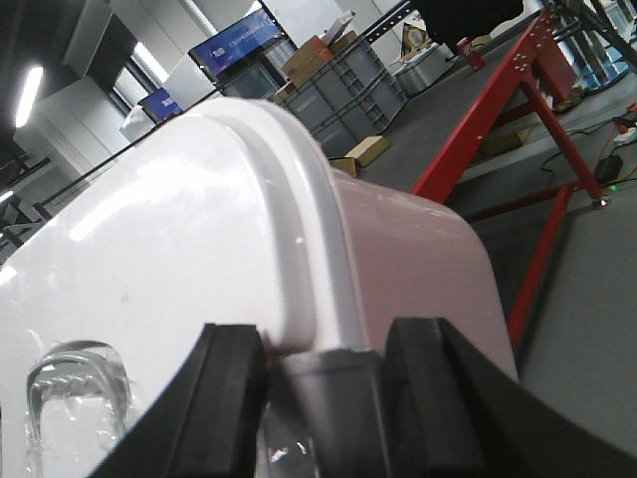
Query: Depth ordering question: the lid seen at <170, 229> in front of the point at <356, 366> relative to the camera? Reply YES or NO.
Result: NO.
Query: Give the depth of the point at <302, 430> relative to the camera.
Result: 4.2 inches.
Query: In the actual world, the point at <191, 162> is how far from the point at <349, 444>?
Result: 4.4 inches.
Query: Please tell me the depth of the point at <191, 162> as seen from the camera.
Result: 6.9 inches.
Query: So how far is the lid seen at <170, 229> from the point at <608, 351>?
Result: 47.0 inches.
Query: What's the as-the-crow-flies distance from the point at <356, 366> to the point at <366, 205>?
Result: 3.1 inches.
